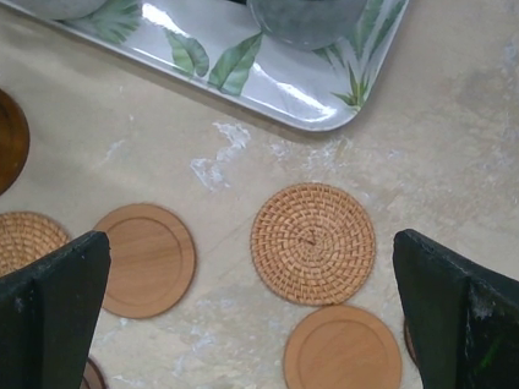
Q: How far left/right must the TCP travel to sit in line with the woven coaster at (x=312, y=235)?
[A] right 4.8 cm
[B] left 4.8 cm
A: [A] right 4.8 cm
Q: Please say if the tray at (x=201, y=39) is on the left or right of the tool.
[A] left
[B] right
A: [A] left
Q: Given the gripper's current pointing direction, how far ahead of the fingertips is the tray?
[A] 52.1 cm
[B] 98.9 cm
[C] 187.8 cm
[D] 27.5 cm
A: [D] 27.5 cm
